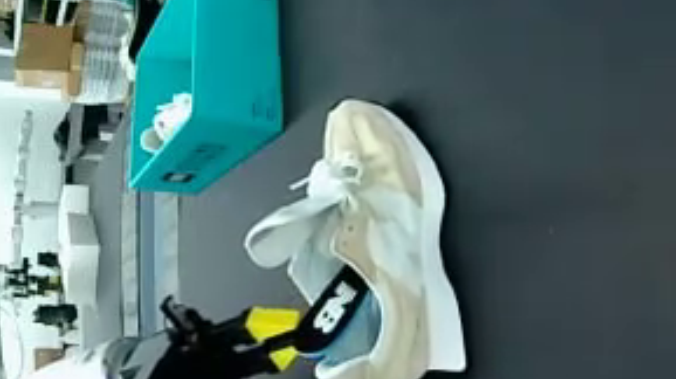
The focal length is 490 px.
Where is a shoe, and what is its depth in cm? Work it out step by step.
Pixel: (368, 216)
Opposite edges: (255, 263), (438, 238)
Span in the image = √((438 - 255)² + (263 - 238)²) = 185 px
True span ≈ 16.2 cm
Depth = focal length × true span / span in the image = 490 × 16.2 / 185 = 42.9 cm
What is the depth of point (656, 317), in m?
0.256
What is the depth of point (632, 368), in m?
0.266
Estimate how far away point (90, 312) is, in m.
2.289
